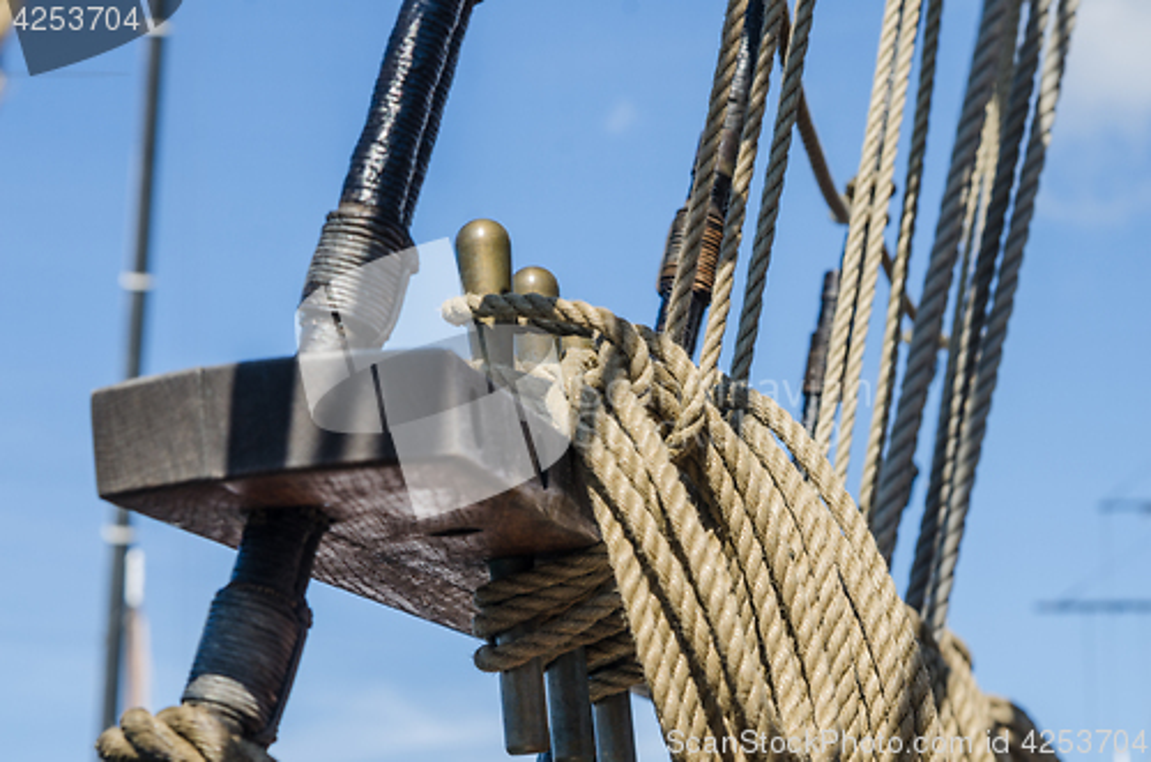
1. From where the camera stands, is the metal pin at pixel x=498, y=348 or the wooden block closer?
wooden block
2. How far does the camera sit from the dark cord wrapping at pixel x=258, y=622, in metres? Just the number.
1.25
3. How far does the metal belaying pin at pixel x=486, y=282 lie from the point of view of this shot, in metres? Just the number.
1.51
